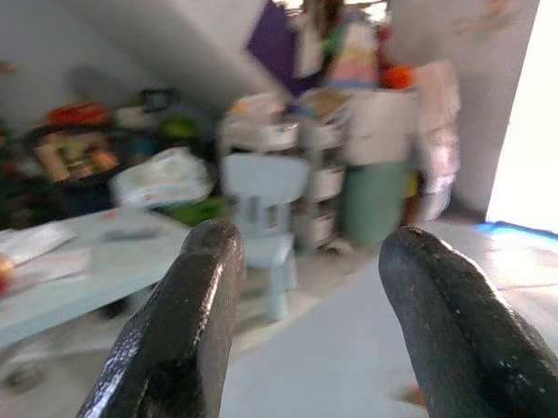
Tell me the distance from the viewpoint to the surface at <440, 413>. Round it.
Approximately 7 cm.
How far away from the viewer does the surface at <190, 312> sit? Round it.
Approximately 6 cm.
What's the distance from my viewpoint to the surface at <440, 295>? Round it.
Approximately 7 cm.
